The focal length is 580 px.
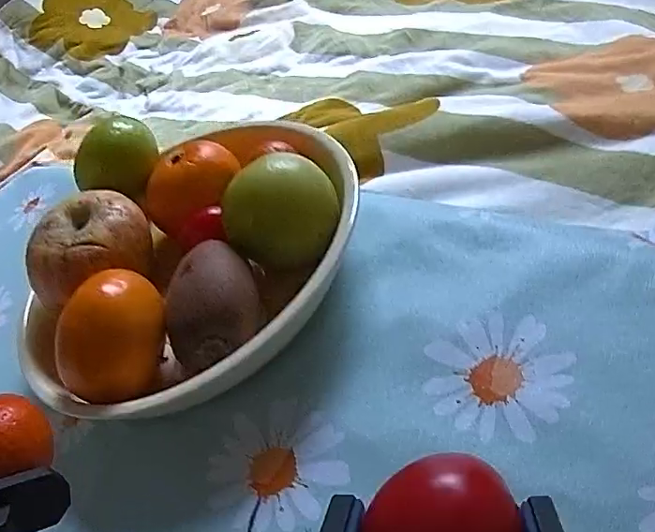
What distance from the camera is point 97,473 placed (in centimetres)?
25.0

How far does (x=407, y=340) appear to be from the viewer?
0.246 metres

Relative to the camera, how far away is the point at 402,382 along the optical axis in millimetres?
232

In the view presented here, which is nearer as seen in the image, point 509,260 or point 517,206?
point 509,260

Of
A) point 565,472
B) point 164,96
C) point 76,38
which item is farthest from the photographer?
point 76,38

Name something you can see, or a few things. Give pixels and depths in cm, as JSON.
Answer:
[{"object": "striped flowered cloth", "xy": [529, 40], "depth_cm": 76.7}, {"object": "light blue daisy cloth", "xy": [623, 387], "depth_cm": 19.8}, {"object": "red tomato", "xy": [440, 527], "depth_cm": 9.6}, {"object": "tangerine", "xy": [0, 438], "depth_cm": 14.2}, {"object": "bowl", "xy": [333, 265], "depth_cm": 23.9}]

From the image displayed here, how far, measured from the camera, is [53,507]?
0.145 metres

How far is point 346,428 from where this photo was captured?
0.226 metres

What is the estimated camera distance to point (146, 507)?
0.229m

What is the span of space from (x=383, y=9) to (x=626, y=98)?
50.2 cm

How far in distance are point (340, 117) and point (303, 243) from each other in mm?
515

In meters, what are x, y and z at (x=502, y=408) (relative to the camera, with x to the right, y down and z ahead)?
(0.067, 0.055, 0.210)

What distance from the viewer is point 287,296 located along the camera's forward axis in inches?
10.60

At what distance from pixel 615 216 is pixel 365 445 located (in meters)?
0.408

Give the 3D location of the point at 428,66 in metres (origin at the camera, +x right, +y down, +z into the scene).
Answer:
(0.132, -0.286, 0.777)

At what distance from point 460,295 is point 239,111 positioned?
680mm

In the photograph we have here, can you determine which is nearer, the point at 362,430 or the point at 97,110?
the point at 362,430

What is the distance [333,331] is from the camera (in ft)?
0.860
